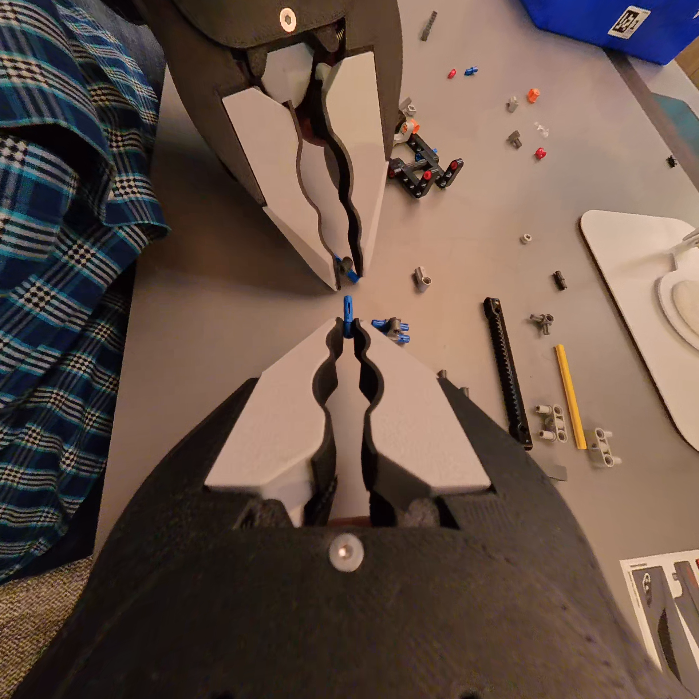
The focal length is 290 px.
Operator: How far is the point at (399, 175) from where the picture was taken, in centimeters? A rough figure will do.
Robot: 23 centimeters
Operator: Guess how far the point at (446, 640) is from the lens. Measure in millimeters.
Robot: 40 millimeters
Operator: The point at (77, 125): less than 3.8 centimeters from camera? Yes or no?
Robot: no
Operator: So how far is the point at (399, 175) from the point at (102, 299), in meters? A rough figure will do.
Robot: 0.22 meters
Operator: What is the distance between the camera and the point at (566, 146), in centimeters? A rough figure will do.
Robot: 32 centimeters
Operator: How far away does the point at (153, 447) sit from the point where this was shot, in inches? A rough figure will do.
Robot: 5 inches
